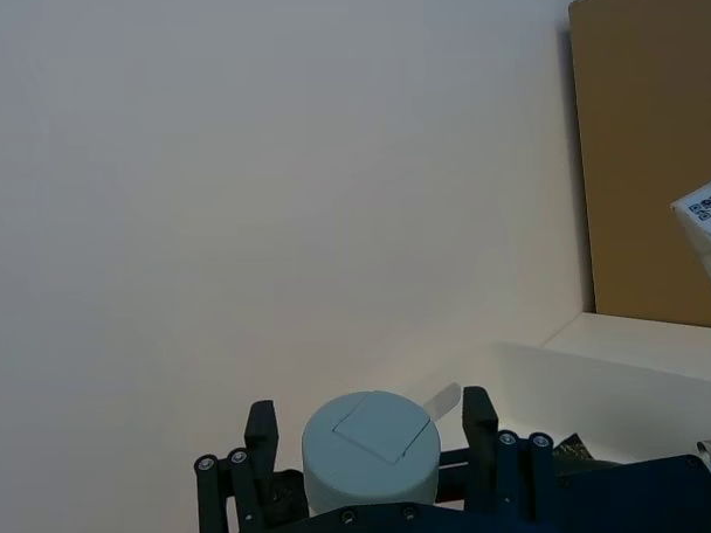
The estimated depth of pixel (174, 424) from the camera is 38.2 cm.
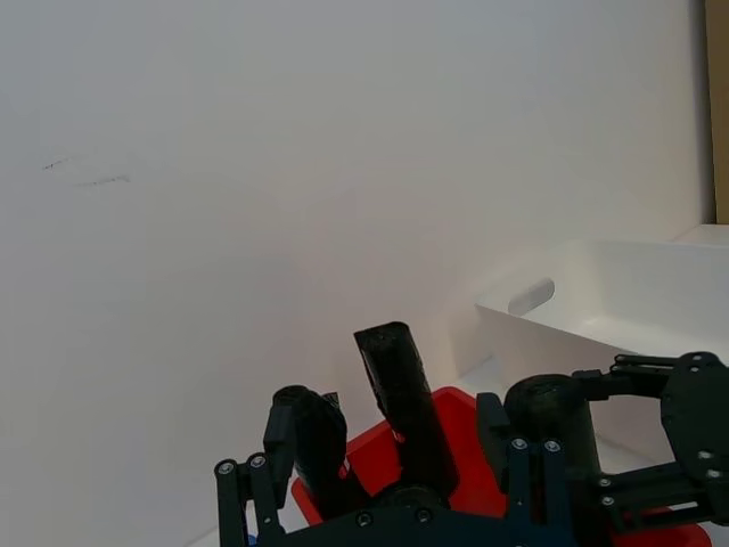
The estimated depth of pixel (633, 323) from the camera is 54.2 cm.
